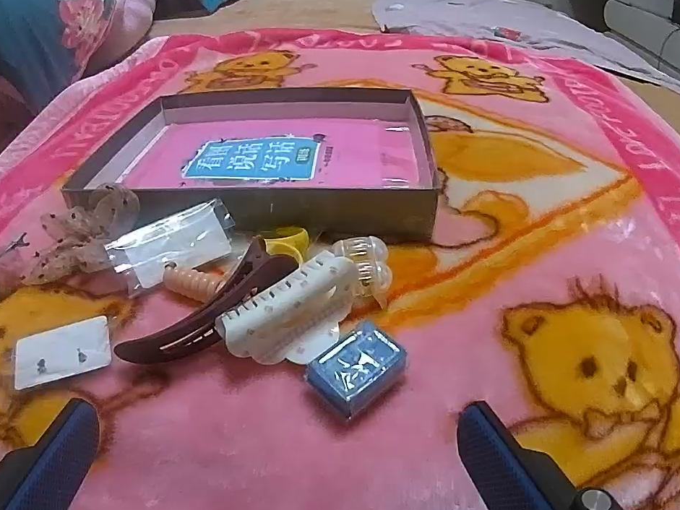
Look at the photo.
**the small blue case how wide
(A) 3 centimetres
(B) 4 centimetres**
(B)

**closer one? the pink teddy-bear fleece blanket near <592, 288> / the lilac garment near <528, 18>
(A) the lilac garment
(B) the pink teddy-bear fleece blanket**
(B)

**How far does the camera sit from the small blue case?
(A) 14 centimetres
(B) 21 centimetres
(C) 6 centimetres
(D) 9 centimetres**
(B)

